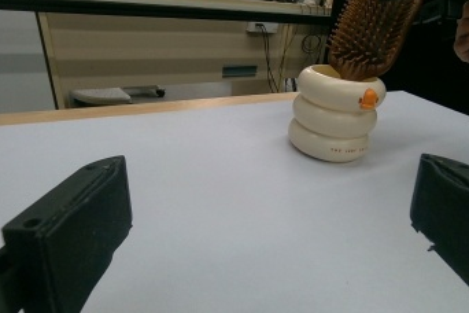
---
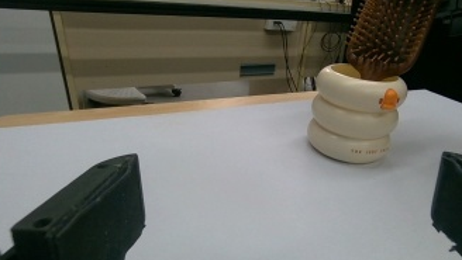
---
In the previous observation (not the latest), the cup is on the right.
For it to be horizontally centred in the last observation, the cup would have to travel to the left.
